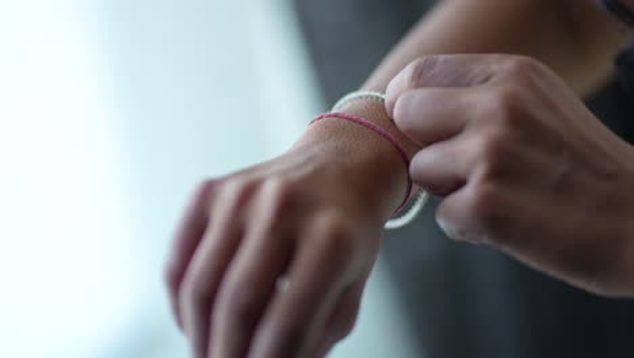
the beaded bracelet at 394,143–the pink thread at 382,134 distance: 0.006 meters.
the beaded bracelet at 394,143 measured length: 0.063 meters.
